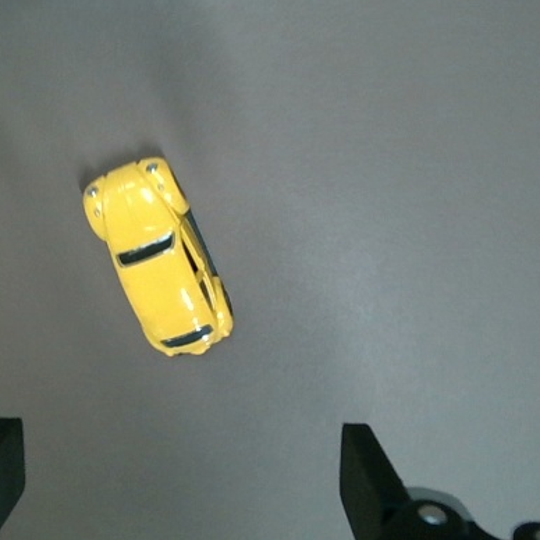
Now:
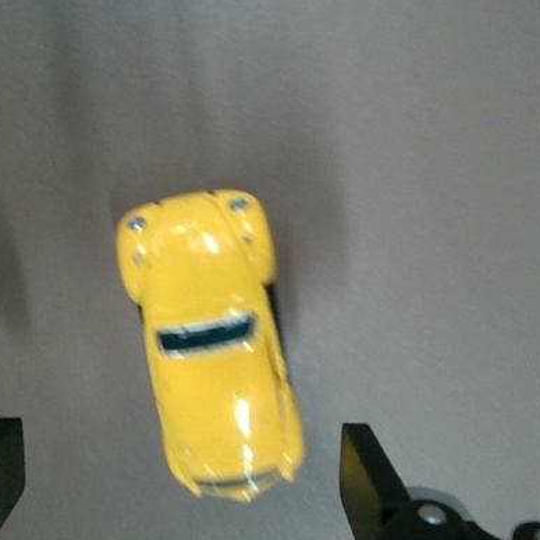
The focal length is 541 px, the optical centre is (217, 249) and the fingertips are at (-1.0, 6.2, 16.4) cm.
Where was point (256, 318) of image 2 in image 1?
[175, 235]
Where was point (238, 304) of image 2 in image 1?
[162, 228]
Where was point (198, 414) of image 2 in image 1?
[150, 298]
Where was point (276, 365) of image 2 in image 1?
[195, 262]
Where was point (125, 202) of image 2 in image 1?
[85, 179]
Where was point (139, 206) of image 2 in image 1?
[94, 180]
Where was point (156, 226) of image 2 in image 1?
[104, 190]
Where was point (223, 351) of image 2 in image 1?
[158, 258]
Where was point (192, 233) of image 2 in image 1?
[126, 190]
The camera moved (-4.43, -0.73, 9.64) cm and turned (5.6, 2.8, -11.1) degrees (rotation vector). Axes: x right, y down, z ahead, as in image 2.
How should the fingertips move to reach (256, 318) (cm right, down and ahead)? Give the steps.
Same point in image 1: (175, 235)
Lens distortion: small
With the camera's turn undone = (175, 235) rotated by (-5.6, -2.8, 11.1) degrees = (147, 277)
Parallax in x = 147 − 256 = -109 px
Pixels from centre = 147 − 217 = -70 px
Depth = (focal length × move right − pixels from centre × move ahead) ÷ parallax = (541 × (-4.43) − (-70) × 9.64) ÷ (-109) = (-2396.63 − (-674.8)) ÷ (-109) = -1721.83 ÷ (-109) = 15.8 cm
Right of the camera = (x − centre x) × depth ÷ focal length = (256 − 217) × 15.8 ÷ 541 = 1.1 cm
Down from the camera = (y − centre y) × depth ÷ focal length = (318 − 249) × 15.8 ÷ 541 = 2.0 cm
Offset = (right, down, depth) − fingertips = (1.1, 2.0, 15.8) − (-1.0, 6.2, 16.4) = (2.1, -4.2, -0.6) cm
Between the fingers? no
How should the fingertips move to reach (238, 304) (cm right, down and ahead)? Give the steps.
Same point in image 1: (162, 228)
Lens distortion: small
With the camera's turn undone = (162, 228) rotated by (-5.6, -2.8, 11.1) degrees = (135, 268)
Parallax in x = 135 − 238 = -103 px
Pixels from centre = 135 − 217 = -82 px
Depth = (focal length × move right − pixels from centre × move ahead) ÷ parallax = (541 × (-4.43) − (-82) × 9.64) ÷ (-103) = (-2396.63 − (-790.48)) ÷ (-103) = -1606.15 ÷ (-103) = 15.6 cm
Right of the camera = (x − centre x) × depth ÷ focal length = (238 − 217) × 15.6 ÷ 541 = 0.6 cm
Down from the camera = (y − centre y) × depth ÷ focal length = (304 − 249) × 15.6 ÷ 541 = 1.6 cm
Offset = (right, down, depth) − fingertips = (0.6, 1.6, 15.6) − (-1.0, 6.2, 16.4) = (1.6, -4.6, -0.8) cm
Between the fingers? no
